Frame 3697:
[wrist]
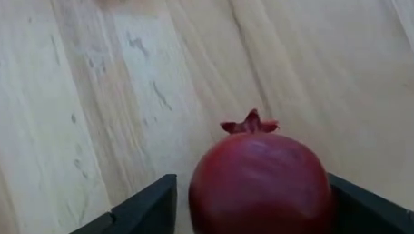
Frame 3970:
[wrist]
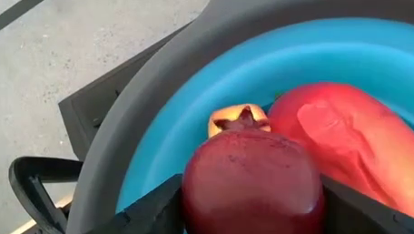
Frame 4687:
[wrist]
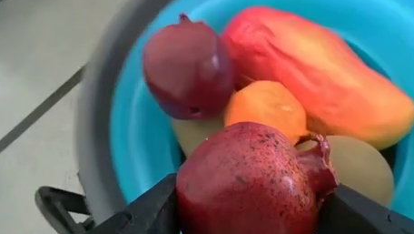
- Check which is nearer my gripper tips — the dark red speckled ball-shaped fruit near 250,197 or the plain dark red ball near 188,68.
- The dark red speckled ball-shaped fruit.
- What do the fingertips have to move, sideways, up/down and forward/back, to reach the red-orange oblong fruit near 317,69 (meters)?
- 0.040 meters right, then 0.034 meters up, then 0.055 meters forward.
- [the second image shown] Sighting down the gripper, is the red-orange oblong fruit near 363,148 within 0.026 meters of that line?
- No.
